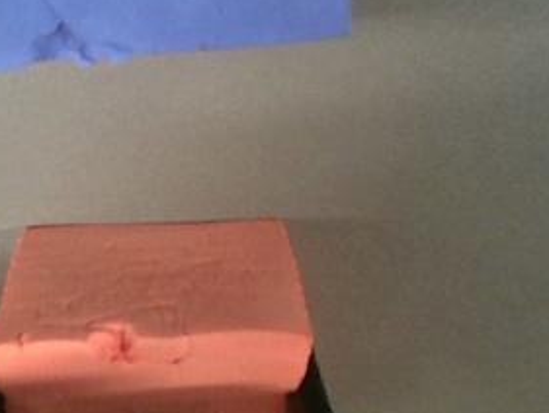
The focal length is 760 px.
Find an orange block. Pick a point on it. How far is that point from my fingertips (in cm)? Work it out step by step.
Where the fingertips would meet: at (154, 408), depth: about 16.4 cm
Orange block: at (149, 347), depth: about 13.3 cm
Forward = object depth - fingertip depth = 13.3 - 16.4 = -3.1 cm
Right of the fingertips: about 0.1 cm
Down from the fingertips: about -2.3 cm
Distance = sqrt(forward^2 + right^2 + down^2) = sqrt((-3.1)^2 + 0.1^2 + (-2.3)^2) = 3.9 cm
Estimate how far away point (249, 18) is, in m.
0.116
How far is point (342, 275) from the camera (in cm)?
19.1
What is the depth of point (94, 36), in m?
0.116
